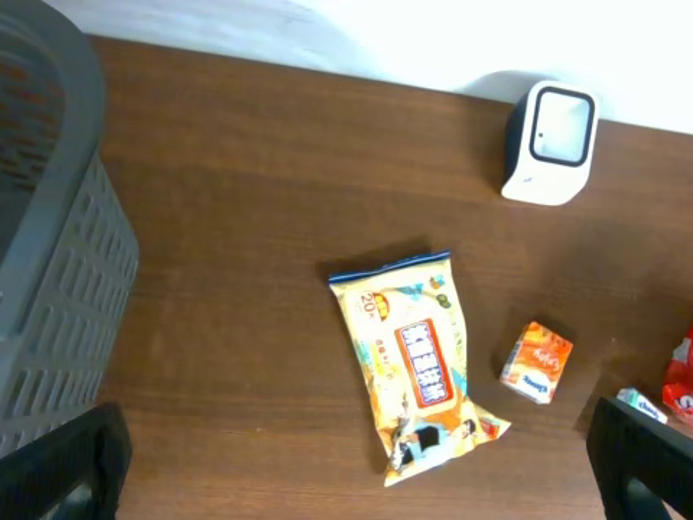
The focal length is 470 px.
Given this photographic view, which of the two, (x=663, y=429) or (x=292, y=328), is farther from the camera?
(x=292, y=328)

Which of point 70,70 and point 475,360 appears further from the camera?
point 475,360

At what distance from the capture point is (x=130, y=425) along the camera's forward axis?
462 millimetres

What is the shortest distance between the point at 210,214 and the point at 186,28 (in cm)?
22.7

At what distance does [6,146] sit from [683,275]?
76.1cm

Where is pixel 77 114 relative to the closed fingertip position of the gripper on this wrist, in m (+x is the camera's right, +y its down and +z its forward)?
(-0.128, -0.101, 0.126)

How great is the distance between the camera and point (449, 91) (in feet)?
2.018

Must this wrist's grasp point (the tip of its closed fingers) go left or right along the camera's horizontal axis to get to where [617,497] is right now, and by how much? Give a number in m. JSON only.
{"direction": "right", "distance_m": 0.047}

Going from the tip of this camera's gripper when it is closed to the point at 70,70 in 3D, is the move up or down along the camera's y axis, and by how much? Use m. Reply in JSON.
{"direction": "up", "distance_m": 0.126}

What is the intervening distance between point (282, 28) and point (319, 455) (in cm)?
47.4

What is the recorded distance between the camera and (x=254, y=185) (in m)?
0.544

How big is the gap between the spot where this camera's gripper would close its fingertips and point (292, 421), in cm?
41.4

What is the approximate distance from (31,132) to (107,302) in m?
0.146

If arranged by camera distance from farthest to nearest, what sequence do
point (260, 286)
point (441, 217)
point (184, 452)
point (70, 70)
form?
point (441, 217), point (260, 286), point (184, 452), point (70, 70)

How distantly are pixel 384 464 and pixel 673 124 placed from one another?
23.87 inches

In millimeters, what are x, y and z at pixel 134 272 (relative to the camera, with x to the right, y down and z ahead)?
(-217, 13, 489)

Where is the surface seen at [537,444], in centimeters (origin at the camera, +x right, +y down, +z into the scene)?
(21.3, 20.5, 51.0)

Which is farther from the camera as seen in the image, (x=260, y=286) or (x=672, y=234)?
(x=672, y=234)

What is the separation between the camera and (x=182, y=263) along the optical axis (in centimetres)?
51.0

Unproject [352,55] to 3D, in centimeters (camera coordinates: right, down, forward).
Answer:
(0.8, -25.1, 57.5)

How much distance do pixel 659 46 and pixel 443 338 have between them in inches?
16.26

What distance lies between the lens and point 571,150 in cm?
54.2

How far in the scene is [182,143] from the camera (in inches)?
21.51

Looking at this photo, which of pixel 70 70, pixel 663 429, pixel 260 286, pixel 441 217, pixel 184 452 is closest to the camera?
pixel 663 429

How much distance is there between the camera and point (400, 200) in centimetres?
56.4

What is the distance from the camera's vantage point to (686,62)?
531 millimetres

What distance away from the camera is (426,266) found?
51.9 centimetres
